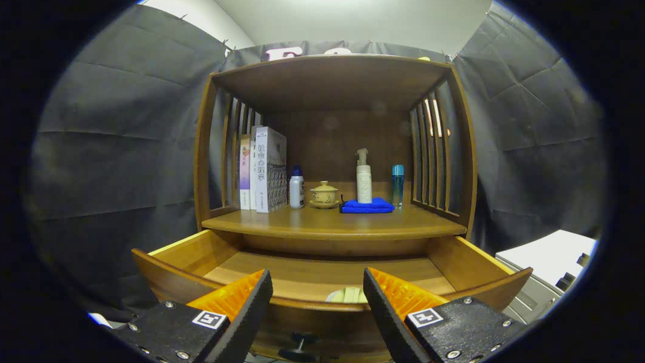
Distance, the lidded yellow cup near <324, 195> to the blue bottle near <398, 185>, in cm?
approx. 22.2 centimeters
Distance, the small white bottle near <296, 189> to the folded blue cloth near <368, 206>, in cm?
approx. 20.1 centimeters
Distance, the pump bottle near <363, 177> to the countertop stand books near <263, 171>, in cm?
approx. 28.4 centimeters
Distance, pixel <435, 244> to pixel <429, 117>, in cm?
approx. 38.2 centimeters
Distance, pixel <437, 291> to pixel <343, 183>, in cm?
approx. 48.3 centimeters
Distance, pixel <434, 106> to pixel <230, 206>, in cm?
approx. 61.7 centimeters
